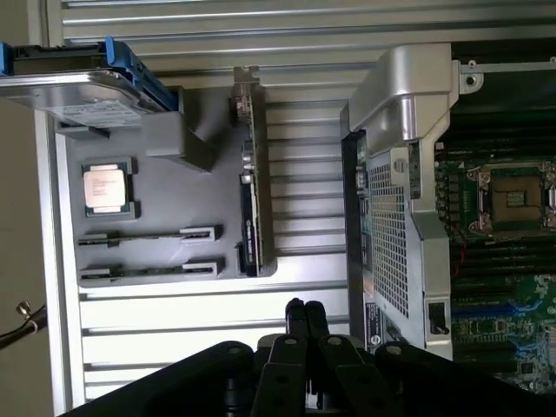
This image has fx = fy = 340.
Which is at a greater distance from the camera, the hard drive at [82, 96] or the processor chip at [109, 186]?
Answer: processor chip
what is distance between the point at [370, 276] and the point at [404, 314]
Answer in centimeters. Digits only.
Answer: 8.8
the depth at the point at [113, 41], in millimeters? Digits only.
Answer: 206
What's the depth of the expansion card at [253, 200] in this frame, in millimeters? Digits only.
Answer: 294
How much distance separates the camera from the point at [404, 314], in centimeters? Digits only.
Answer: 24.4
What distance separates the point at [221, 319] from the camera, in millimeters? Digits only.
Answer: 376
